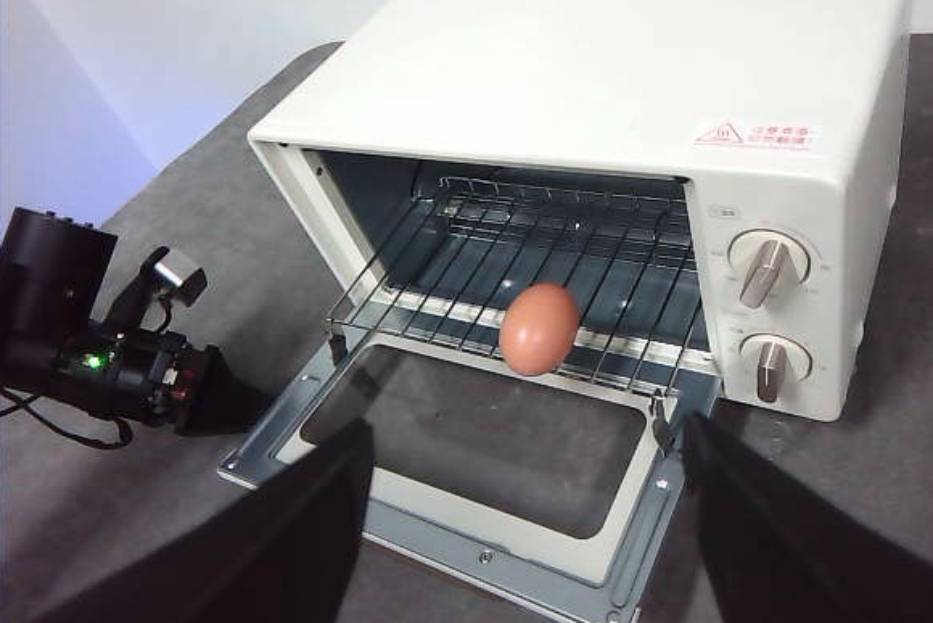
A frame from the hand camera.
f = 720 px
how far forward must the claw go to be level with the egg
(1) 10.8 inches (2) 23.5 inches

1

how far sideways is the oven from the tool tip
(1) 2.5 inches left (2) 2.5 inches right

2

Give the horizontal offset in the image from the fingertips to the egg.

0.3 inches right.

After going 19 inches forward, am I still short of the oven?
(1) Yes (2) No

2

